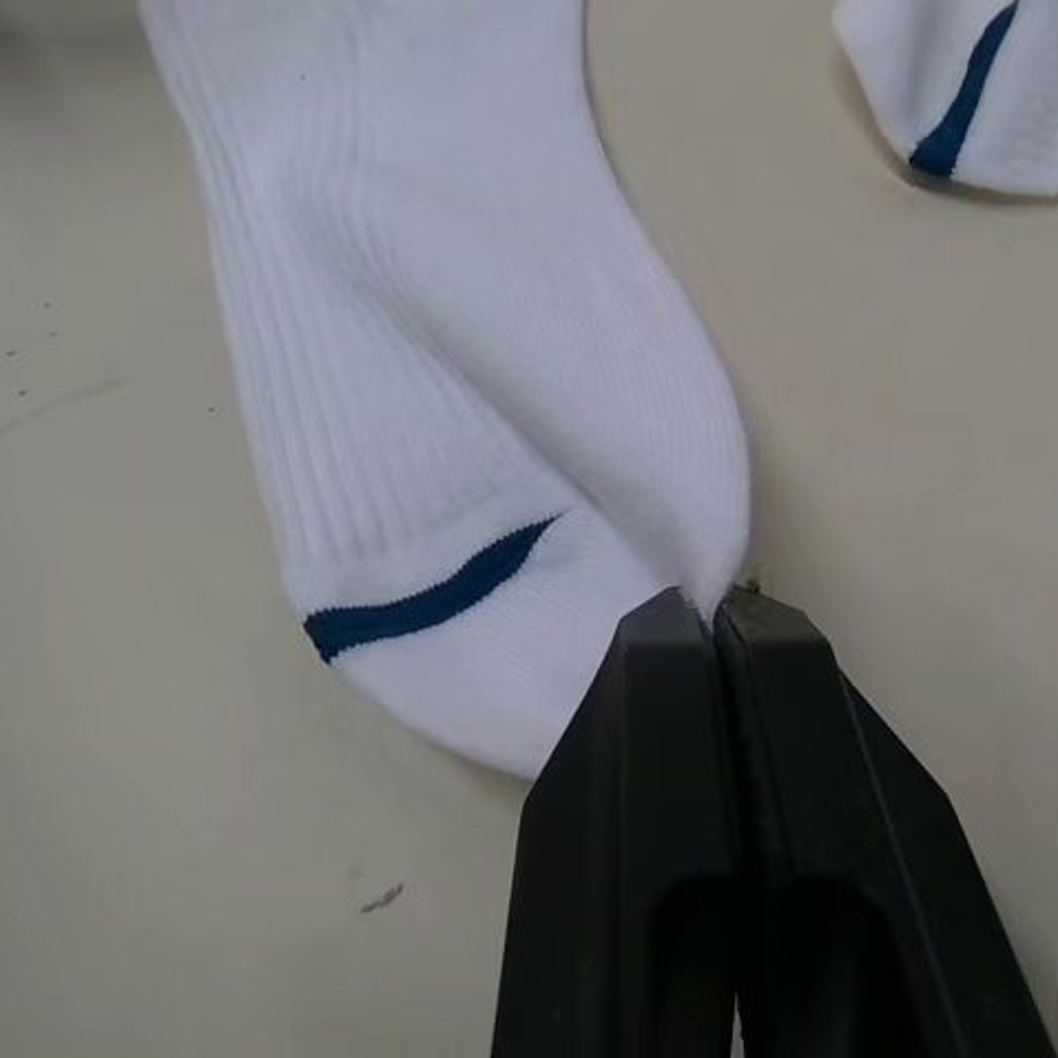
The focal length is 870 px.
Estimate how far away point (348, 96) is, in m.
0.168
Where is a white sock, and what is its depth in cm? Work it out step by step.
Position in the image: (494, 437)
Endpoints: (243, 408), (684, 299)
Size in the image = √((684 − 243)² + (408 − 299)²) = 454 px
Actual size ≈ 7.2 cm
Distance = focal length × actual size ÷ size in the image = 870 × 7.2 ÷ 454 = 13.8 cm
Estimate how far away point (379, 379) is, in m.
0.134
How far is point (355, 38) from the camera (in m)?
0.176
